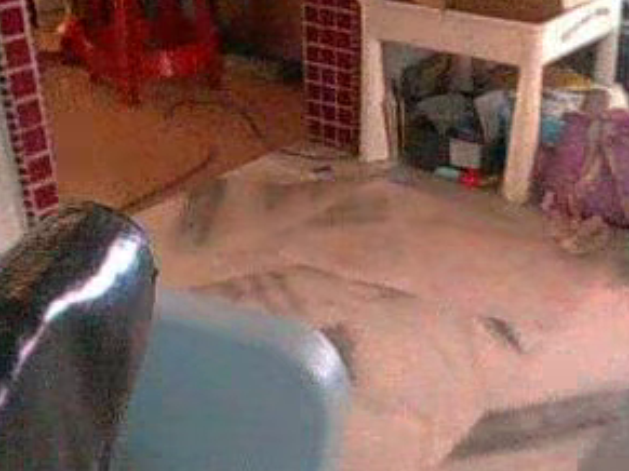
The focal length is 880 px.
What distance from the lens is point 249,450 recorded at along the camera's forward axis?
395mm

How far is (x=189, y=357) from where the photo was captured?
0.398 meters

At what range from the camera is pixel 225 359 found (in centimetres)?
39.2

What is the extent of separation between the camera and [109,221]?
0.321 feet

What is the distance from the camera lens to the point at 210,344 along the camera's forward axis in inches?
15.49

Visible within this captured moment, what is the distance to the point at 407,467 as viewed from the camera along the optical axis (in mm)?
1134

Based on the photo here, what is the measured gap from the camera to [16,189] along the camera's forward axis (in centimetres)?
138.0
